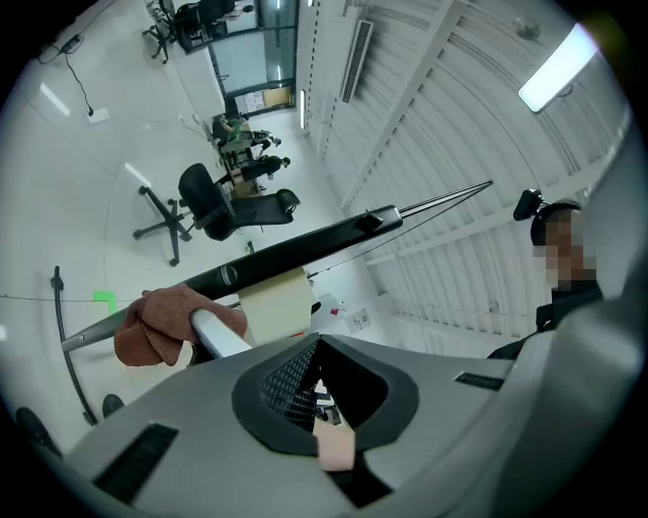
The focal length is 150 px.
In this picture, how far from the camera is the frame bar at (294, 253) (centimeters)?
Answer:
The frame bar at (294, 253) sits about 18.8 cm away.
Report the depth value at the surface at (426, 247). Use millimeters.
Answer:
Looks like 1918 mm.
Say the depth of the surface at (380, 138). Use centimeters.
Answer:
I'd say 182.3 cm.
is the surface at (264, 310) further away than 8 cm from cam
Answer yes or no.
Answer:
Yes
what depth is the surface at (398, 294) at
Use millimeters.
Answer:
Its depth is about 3240 mm.
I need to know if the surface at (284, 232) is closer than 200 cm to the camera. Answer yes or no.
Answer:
No
